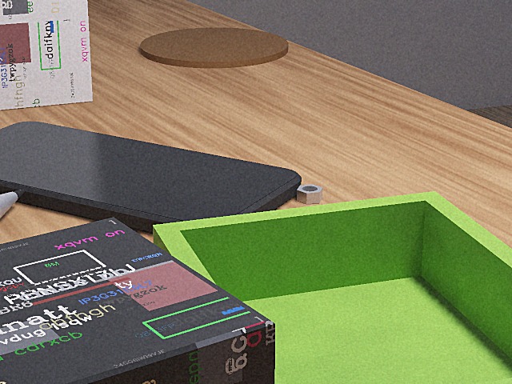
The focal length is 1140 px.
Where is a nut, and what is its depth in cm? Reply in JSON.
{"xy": [310, 194], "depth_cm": 46.7}
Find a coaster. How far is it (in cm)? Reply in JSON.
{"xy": [214, 47], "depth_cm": 70.8}
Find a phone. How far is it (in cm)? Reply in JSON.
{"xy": [133, 178], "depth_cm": 47.5}
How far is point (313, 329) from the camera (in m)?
0.360
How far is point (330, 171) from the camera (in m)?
0.507
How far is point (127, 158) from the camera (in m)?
0.499
